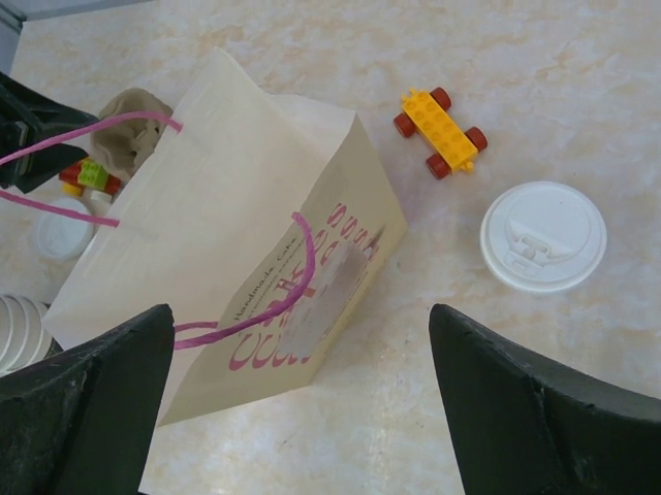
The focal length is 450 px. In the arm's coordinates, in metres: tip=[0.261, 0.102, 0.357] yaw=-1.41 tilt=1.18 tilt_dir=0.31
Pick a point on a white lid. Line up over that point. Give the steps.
White lid: at (542, 231)
Where the gripper would land: (418, 358)
Offset right in the image ≈ 0.113 m
Offset up in the image ≈ 0.087 m
Image right, in the arm's axes = (cos(yaw), sin(yaw)) = (cos(-1.41), sin(-1.41)) = (0.160, -0.987)
Image up, in the arm's axes = (-sin(yaw), cos(yaw)) = (0.987, 0.160)
Move = offset right · image right + offset up · image up = 0.113 · (0.160, -0.987) + 0.087 · (0.987, 0.160) = (0.104, -0.098) m
Target = tip + move = (0.261, 0.102) + (0.104, -0.098) = (0.365, 0.004) m
Length of the move = √(0.104² + (-0.098)²) = 0.143 m
Lined up already (within 0.02 m)? 0.143 ≥ 0.02, so no
